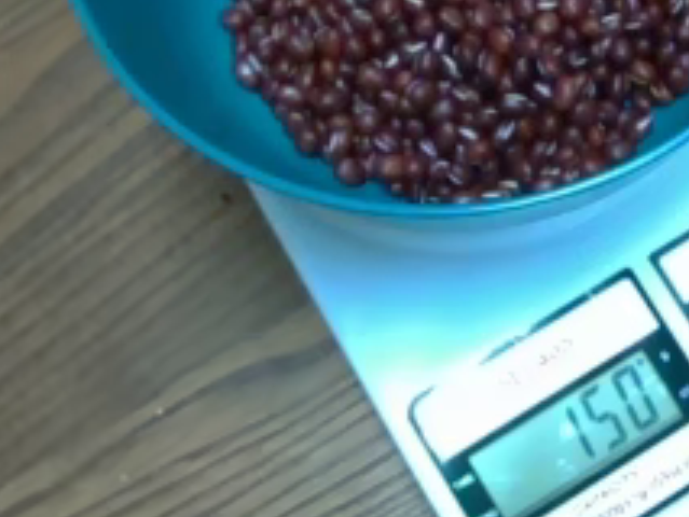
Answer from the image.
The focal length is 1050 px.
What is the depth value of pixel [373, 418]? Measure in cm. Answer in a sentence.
The z-distance from the camera to pixel [373, 418] is 28.8 cm.
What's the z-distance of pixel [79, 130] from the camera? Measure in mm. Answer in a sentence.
In camera coordinates, pixel [79, 130] has a depth of 330 mm.
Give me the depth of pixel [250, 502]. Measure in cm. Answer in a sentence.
The depth of pixel [250, 502] is 28.9 cm.
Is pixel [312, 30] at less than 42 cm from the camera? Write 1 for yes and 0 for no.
1
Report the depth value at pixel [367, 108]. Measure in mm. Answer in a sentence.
Pixel [367, 108] is at a depth of 256 mm.
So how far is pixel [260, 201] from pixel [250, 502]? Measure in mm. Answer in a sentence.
A straight line from pixel [260, 201] to pixel [250, 502] would be 80 mm long.
